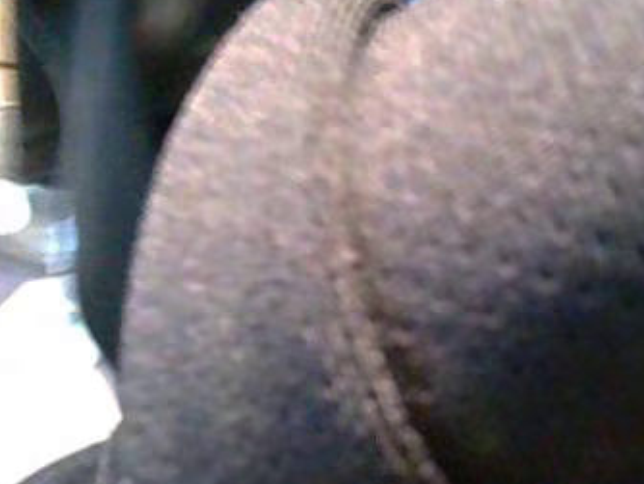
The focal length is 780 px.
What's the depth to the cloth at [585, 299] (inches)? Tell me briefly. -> From the lens, the cloth at [585, 299] is about 2.4 inches away.
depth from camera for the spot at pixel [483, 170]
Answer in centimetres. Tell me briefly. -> The range from the camera to the spot at pixel [483, 170] is 6.7 centimetres.
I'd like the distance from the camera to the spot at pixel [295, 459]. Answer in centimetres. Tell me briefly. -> The z-distance from the camera to the spot at pixel [295, 459] is 6.7 centimetres.
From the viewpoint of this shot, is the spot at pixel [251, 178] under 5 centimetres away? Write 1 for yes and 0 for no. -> 0
